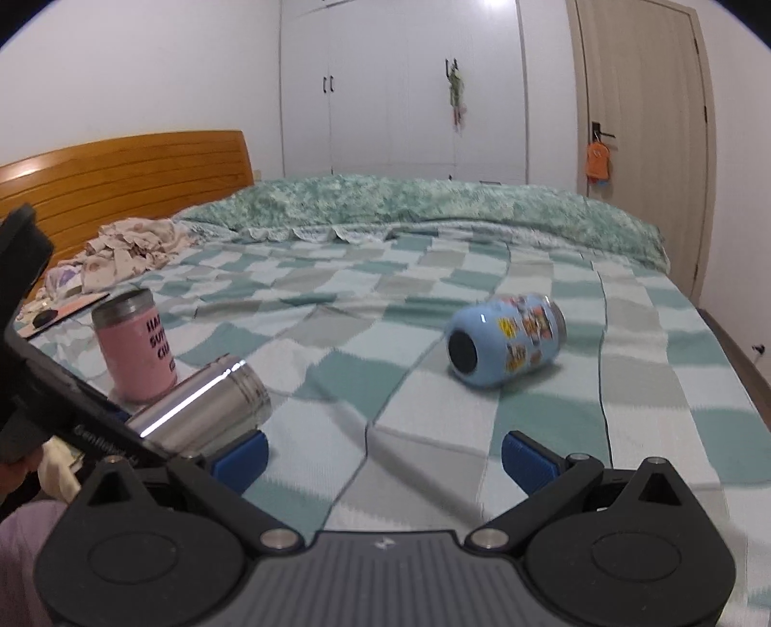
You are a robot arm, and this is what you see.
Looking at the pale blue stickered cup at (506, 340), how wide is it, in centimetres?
Approximately 8.3 centimetres.

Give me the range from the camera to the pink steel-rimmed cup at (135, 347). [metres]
Approximately 0.310 metres.

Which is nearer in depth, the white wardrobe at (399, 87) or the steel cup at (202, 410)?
The steel cup.

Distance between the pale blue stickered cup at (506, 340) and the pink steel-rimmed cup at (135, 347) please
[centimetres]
Approximately 37.5 centimetres.

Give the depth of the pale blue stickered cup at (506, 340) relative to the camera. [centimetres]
Approximately 31.7 centimetres.

